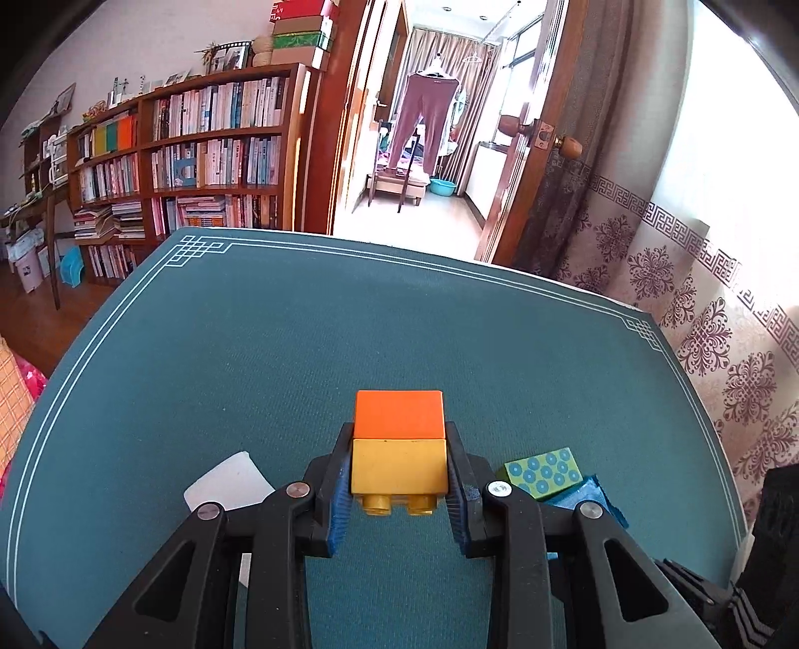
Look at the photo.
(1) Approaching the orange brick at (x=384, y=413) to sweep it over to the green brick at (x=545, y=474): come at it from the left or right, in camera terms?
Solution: Left.
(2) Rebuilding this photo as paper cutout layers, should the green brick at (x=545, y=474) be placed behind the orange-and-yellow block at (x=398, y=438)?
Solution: Yes.
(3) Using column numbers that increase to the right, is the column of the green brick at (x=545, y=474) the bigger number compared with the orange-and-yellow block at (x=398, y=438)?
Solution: Yes.
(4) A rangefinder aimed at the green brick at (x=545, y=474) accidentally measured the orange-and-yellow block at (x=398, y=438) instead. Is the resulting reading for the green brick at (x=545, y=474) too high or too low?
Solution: Too low.
